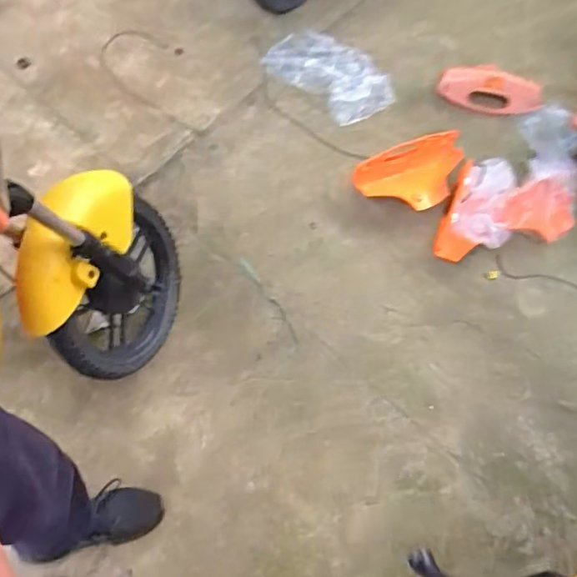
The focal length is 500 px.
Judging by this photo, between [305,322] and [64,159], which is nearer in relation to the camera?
[305,322]

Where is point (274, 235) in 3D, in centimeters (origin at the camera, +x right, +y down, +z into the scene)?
(-3.7, -14.4, 137.0)

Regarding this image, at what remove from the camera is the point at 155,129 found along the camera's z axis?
1478 millimetres

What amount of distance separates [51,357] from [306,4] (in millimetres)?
1344

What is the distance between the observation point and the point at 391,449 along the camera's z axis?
3.726 feet

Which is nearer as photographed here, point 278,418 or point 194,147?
point 278,418

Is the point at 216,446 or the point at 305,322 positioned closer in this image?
the point at 216,446

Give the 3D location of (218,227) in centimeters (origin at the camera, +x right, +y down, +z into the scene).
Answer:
(-19.0, -16.8, 137.9)

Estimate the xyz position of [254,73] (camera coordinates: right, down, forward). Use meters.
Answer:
(-0.102, -0.650, 1.525)

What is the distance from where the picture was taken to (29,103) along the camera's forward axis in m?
1.50

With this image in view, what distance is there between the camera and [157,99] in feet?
4.80

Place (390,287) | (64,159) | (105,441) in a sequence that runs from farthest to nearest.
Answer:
(64,159), (390,287), (105,441)

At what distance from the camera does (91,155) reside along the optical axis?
1429 mm

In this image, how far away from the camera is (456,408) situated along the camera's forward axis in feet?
3.86

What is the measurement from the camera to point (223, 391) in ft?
3.89

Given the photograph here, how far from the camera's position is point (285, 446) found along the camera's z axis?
113.7cm

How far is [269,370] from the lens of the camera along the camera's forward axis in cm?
121.0

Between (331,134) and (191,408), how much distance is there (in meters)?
0.87

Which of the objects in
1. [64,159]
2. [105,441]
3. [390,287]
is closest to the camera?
[105,441]

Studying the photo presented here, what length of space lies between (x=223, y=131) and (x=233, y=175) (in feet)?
0.53

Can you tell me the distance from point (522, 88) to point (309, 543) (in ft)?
4.50

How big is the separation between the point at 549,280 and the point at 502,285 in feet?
0.40

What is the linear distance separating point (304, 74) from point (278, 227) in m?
0.51
